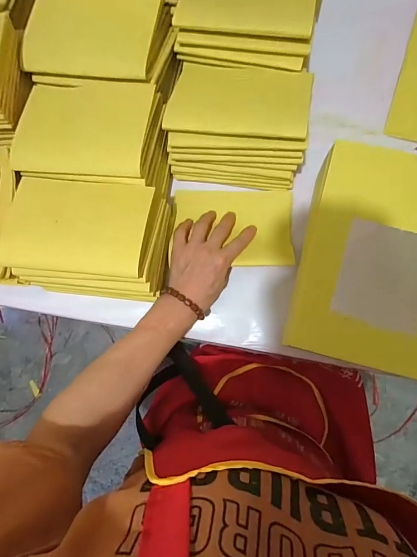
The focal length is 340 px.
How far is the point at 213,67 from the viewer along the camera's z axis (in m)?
0.407

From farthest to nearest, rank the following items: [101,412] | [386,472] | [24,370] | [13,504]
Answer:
1. [24,370]
2. [386,472]
3. [101,412]
4. [13,504]

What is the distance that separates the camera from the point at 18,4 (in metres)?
0.464

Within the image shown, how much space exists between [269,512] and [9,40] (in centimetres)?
52.8

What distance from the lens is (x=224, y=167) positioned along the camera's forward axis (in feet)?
1.448

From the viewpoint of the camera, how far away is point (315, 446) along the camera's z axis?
1.506 feet

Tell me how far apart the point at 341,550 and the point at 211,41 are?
496mm

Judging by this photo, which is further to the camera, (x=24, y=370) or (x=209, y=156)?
(x=24, y=370)

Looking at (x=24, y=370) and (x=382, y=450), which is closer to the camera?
(x=382, y=450)

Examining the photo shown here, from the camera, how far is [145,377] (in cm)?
36.8

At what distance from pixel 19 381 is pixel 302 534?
1.434m

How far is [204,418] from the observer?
1.513 ft

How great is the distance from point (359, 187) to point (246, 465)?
30.2 centimetres

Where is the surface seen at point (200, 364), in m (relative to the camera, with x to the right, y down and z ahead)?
(-0.012, 0.130, 0.513)

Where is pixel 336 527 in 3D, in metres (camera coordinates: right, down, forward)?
(0.076, 0.149, 0.201)

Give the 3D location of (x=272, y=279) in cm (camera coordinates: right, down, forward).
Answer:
(8.4, 0.1, 43.9)

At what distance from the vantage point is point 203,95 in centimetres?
39.9

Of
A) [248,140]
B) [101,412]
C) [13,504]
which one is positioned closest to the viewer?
[13,504]

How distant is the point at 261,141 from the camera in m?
0.399

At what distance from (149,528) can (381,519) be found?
149 millimetres

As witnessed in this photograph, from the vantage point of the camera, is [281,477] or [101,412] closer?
[281,477]

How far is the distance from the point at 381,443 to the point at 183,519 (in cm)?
133.9

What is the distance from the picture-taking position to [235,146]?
0.409m
